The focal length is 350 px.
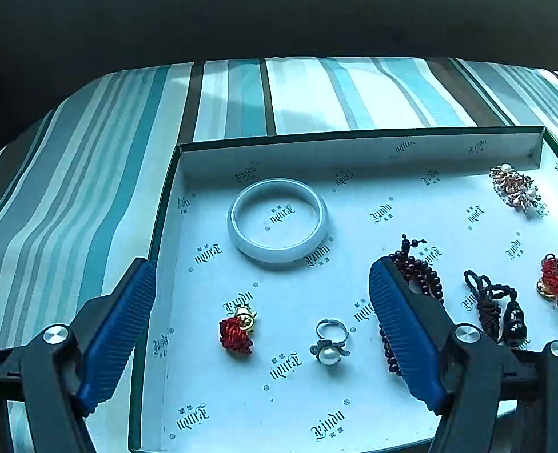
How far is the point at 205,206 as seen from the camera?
261 millimetres

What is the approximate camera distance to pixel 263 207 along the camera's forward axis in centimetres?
25.8

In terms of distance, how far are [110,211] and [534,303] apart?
33.9 cm

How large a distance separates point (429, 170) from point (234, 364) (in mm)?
211

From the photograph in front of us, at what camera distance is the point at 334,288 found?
21.8cm

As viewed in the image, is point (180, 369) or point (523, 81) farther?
point (523, 81)

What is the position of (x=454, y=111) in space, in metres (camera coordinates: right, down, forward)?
(0.197, -0.120, 0.341)

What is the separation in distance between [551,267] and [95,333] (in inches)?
10.59

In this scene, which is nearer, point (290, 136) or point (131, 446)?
point (131, 446)

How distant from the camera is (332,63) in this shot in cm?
40.0

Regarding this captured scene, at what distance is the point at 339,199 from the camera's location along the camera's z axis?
0.26m

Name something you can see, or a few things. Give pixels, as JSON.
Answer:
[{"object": "smooth pale bangle", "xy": [278, 219]}]

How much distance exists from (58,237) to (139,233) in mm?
75

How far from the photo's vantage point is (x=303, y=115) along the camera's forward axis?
1.086 feet

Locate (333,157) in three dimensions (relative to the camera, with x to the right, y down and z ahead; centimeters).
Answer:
(4.3, -5.3, 26.7)

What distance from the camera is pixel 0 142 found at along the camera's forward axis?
59.0 cm

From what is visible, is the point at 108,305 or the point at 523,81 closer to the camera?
the point at 108,305

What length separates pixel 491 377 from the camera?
0.06 m
